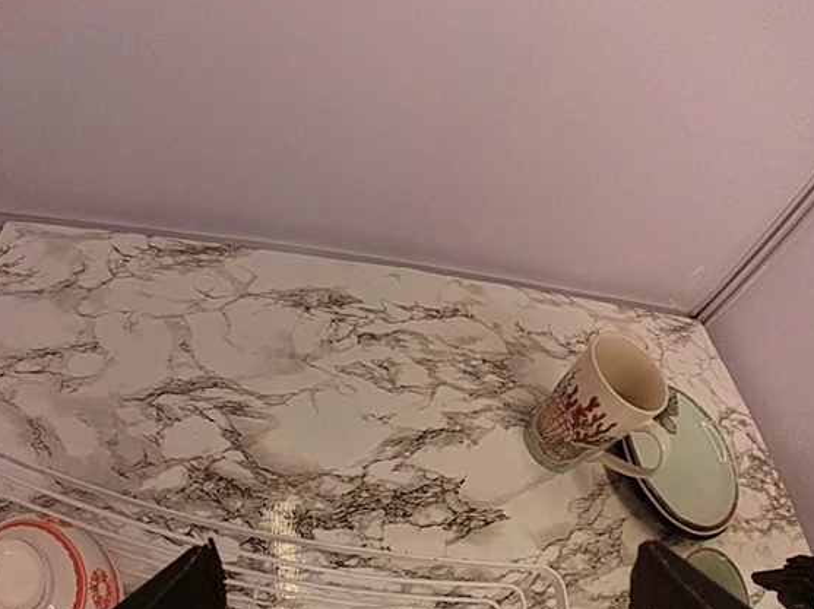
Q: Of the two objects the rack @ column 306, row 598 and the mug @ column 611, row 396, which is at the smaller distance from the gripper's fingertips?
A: The rack.
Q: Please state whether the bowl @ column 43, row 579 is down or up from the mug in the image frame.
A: Down.
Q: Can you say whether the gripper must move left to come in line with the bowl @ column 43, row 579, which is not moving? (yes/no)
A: Yes.
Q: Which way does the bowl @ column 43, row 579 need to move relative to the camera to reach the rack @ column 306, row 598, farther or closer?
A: Farther.
